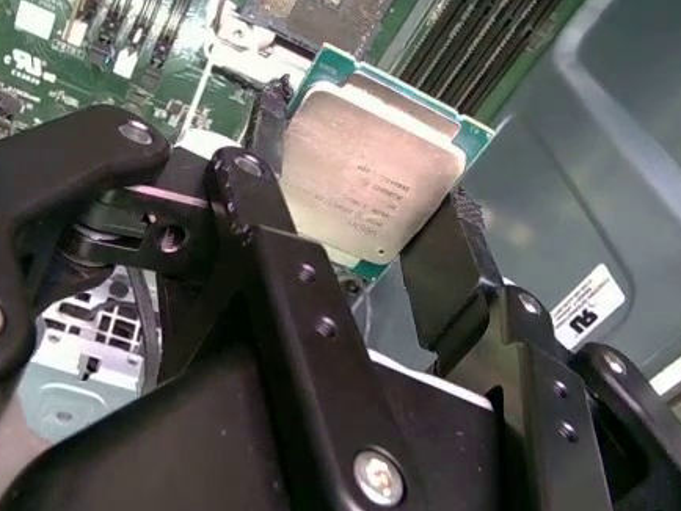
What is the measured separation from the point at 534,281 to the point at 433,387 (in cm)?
13.4

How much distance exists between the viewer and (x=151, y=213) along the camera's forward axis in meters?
0.10

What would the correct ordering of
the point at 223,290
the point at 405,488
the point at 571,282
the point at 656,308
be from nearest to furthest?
1. the point at 405,488
2. the point at 223,290
3. the point at 656,308
4. the point at 571,282

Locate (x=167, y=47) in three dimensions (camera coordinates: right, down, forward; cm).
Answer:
(-6.8, -8.1, 23.5)

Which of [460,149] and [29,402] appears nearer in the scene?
[460,149]

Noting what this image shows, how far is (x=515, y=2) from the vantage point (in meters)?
0.23

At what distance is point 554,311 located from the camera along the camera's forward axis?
0.665ft

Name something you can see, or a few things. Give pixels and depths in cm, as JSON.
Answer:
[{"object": "cpu", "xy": [377, 149], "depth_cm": 14.2}]

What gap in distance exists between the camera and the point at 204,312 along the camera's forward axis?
0.323ft

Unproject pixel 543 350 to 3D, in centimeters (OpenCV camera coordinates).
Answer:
(3.6, 1.7, 11.3)

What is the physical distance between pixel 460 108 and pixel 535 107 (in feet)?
0.10

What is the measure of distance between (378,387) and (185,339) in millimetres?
40

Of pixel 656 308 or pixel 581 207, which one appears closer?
pixel 656 308

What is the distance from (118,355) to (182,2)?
0.460ft

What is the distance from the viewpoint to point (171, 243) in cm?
10.9

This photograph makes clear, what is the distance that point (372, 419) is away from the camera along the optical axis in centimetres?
7.1

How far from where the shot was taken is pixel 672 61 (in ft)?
0.65

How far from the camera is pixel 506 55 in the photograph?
0.817 ft
